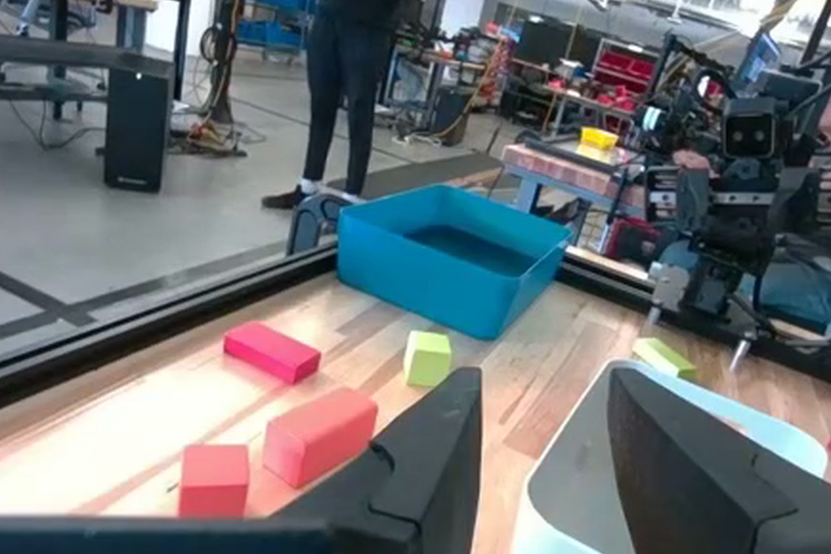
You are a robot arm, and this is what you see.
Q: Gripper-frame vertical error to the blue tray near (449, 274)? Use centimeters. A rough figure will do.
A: 12 down
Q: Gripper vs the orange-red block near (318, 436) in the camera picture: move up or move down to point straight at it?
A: down
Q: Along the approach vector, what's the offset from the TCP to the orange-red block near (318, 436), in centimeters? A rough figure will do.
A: 19
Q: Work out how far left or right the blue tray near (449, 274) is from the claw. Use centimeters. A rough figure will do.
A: 6 to the left
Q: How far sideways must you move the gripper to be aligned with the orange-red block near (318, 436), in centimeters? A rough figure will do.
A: 11 to the left
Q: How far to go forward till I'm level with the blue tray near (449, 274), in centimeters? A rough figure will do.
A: 43
